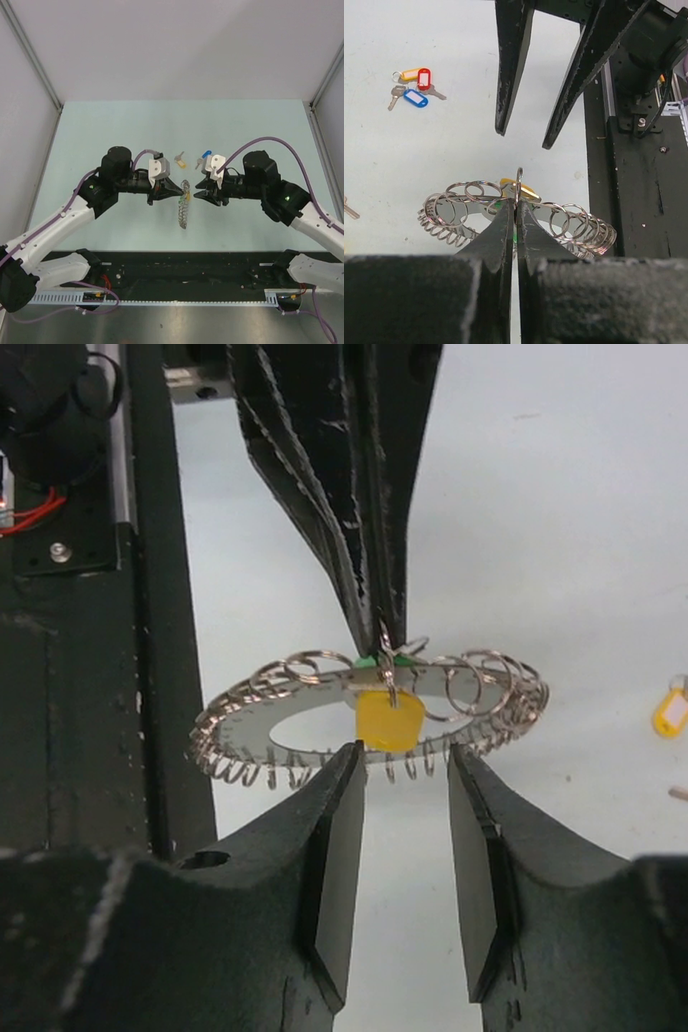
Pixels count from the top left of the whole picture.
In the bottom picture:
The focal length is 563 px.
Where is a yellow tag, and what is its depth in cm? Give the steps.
Location: (387, 720)
Endpoints: (356, 722), (423, 722)
Span in the image = 423 - 356 = 67 px
Actual span ~ 2.2 cm
Distance = focal length * actual span / span in the image = 563 * 2.2 / 67 = 18.5 cm
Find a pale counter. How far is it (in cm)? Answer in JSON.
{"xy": [634, 516], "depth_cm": 49.4}
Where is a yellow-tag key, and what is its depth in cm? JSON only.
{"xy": [680, 709], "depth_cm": 43.1}
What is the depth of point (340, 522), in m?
0.143
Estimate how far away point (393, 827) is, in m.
0.384
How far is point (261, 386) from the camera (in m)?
0.151
